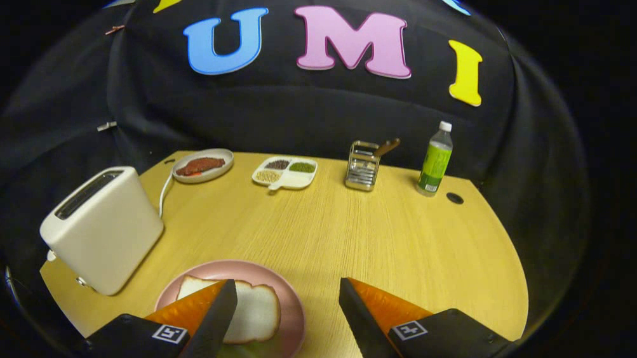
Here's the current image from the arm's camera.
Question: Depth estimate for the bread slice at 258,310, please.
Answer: 17.3 centimeters

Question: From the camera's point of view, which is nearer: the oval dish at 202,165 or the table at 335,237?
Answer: the table

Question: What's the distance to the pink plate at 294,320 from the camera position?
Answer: 17.8 centimeters

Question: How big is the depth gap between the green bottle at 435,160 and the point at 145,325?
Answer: 39.2 centimeters

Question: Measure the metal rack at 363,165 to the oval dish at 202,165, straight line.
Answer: 46.1 centimeters

